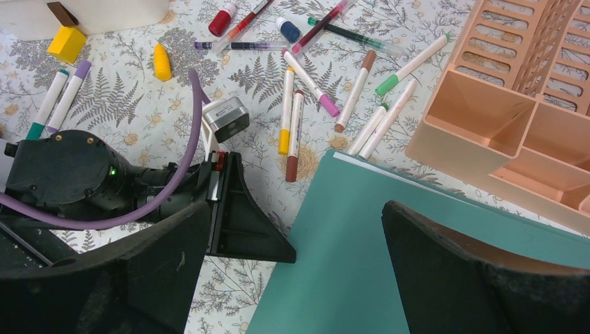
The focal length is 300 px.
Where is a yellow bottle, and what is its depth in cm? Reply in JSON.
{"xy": [163, 72], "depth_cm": 42.6}
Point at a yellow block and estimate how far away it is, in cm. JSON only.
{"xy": [64, 49], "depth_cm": 45.4}
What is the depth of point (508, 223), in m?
0.313
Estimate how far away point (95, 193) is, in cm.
21.1
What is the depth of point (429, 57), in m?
0.390
